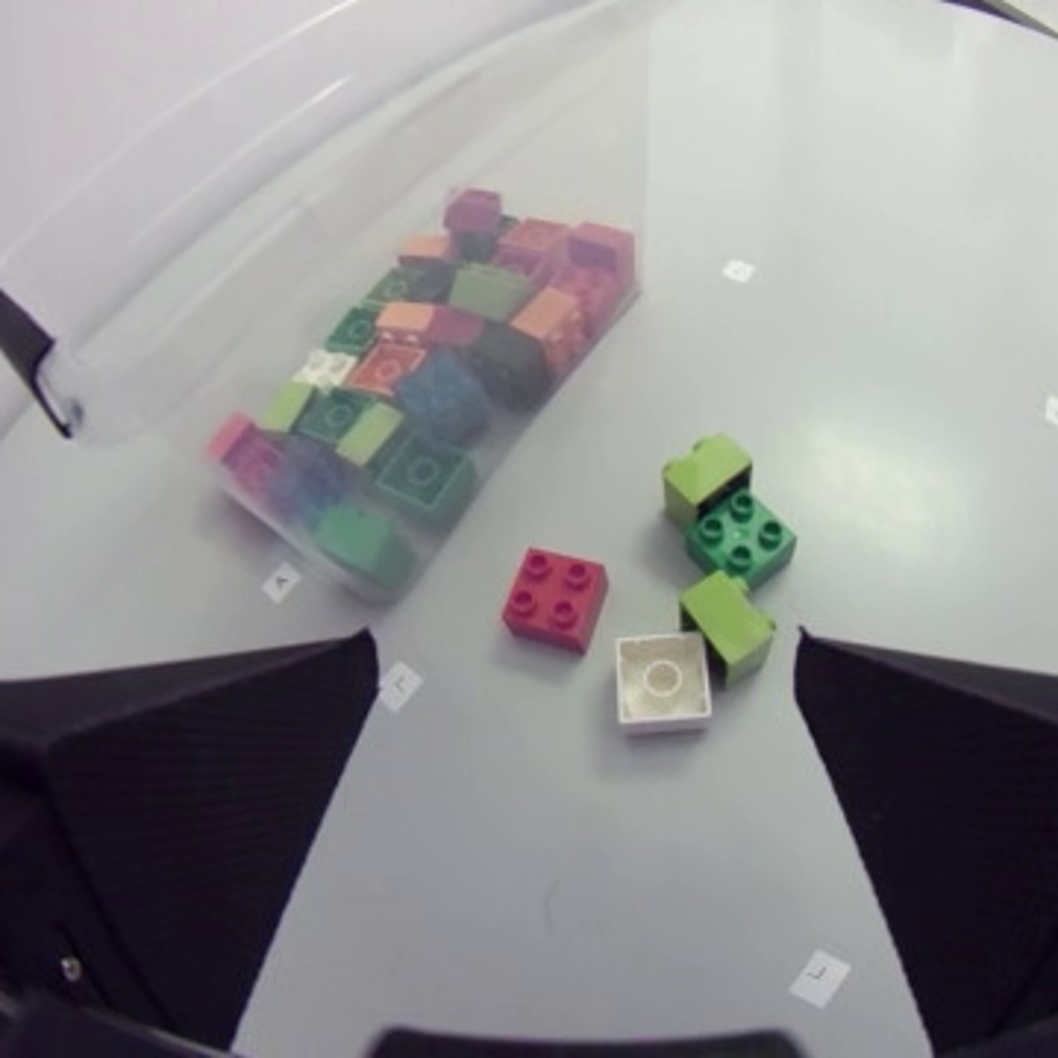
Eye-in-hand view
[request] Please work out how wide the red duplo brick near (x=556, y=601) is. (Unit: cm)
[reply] Close to 3.3 cm.
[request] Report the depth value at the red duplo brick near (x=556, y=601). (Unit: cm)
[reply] Depth: 24.4 cm.
